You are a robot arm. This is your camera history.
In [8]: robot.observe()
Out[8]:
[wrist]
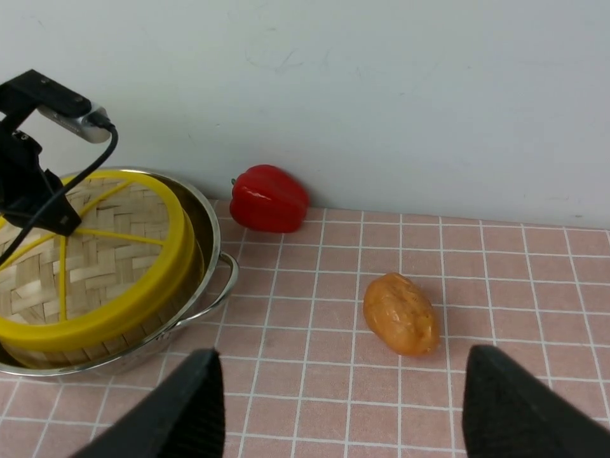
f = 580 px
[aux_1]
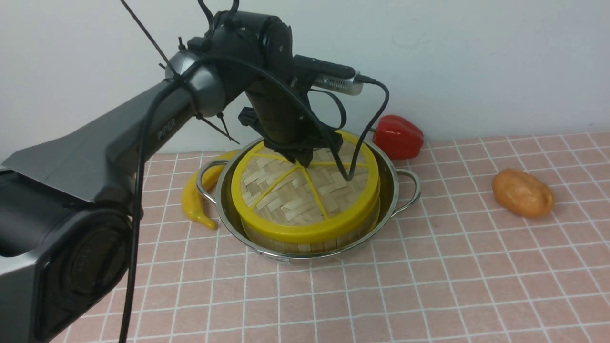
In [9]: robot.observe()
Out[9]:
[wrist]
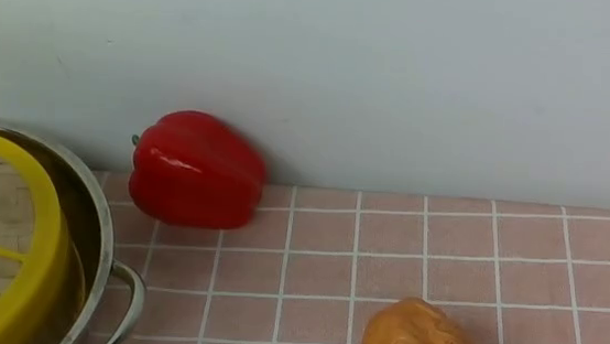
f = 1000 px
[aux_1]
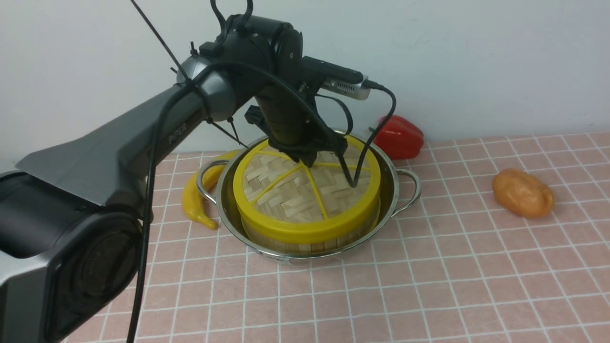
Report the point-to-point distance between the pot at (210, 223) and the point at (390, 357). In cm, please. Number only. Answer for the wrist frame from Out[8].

24.2

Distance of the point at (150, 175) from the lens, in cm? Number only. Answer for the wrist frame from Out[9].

67.6

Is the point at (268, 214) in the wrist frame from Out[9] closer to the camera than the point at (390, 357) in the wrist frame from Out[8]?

no

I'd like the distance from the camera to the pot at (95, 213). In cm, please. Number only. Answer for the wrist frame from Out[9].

63.2

